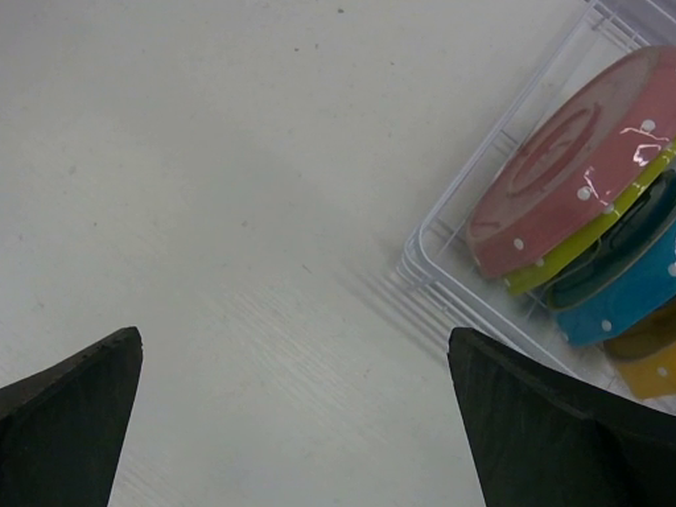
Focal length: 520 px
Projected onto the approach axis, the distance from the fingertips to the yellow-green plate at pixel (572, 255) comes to 12.7 centimeters.
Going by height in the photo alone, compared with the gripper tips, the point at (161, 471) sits lower.
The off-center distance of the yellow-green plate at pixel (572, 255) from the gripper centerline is 16.7 centimeters right.
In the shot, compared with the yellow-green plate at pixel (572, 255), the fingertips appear lower.
